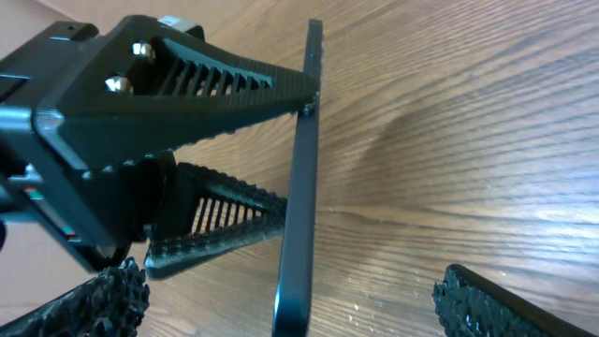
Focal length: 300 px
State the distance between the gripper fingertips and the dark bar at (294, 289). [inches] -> Around 1.0 inches, I'd say.
